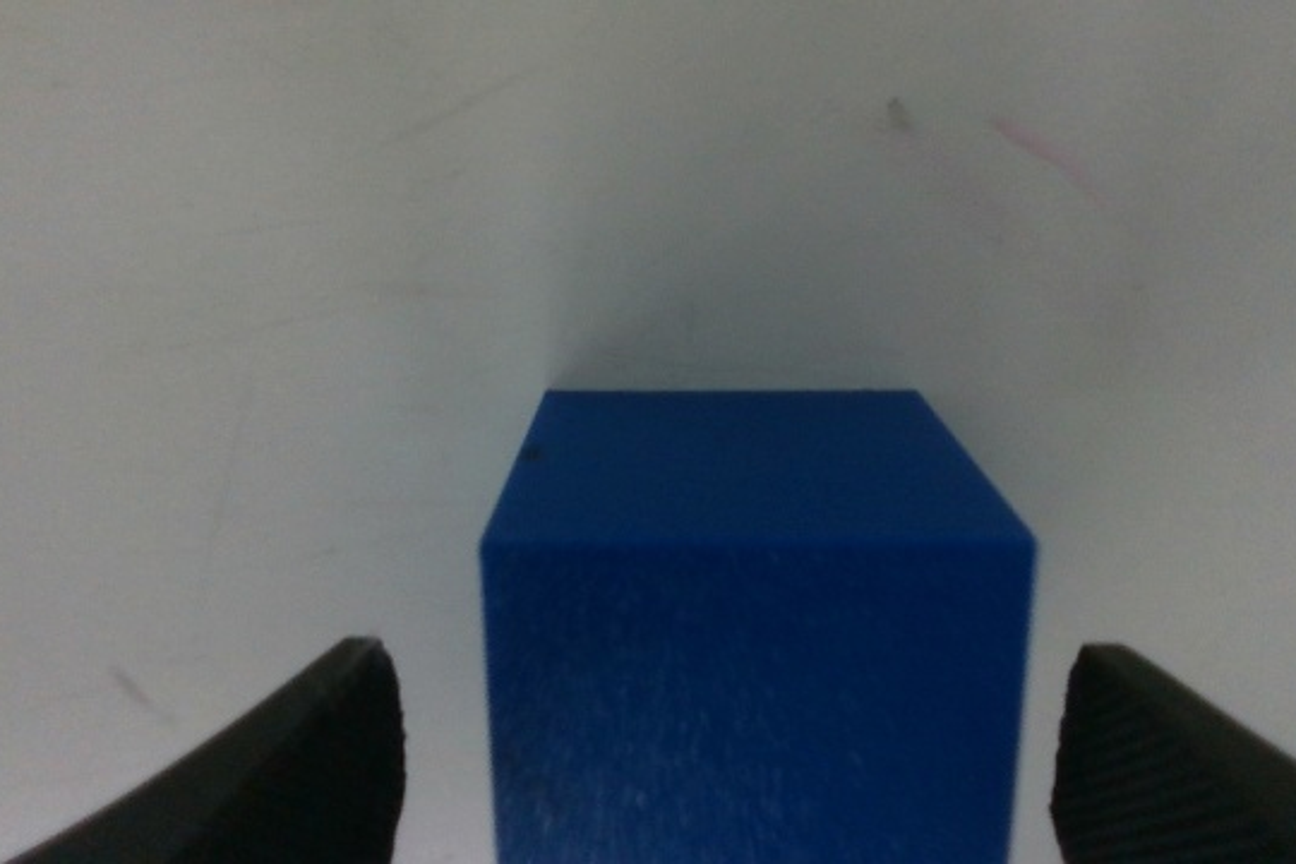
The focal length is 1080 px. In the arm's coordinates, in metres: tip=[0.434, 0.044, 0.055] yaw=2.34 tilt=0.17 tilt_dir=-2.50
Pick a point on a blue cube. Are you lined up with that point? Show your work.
Blue cube: at (752, 598)
Going straight down, the gripper lands at: (725, 730)
Offset right in the picture ≈ 0.000 m
Offset up in the picture ≈ 0.021 m
Picture right, in the arm's axes = (cos(yaw), sin(yaw)) = (cos(2.34), sin(2.34)) = (-0.696, 0.718)
Picture up, in the arm's axes = (-sin(yaw), cos(yaw)) = (-0.718, -0.696)
Move = offset right × picture right + offset up × picture up = 0.000 × (-0.696, 0.718) + 0.021 × (-0.718, -0.696) = (-0.015, -0.015) m
Goal = tip + move = (0.434, 0.044) + (-0.015, -0.015) = (0.419, 0.029) m
Length of the move = √((-0.015)² + (-0.015)²) = 0.021 m
Lined up (within 0.02 m)? 0.021 ≥ 0.02, so no
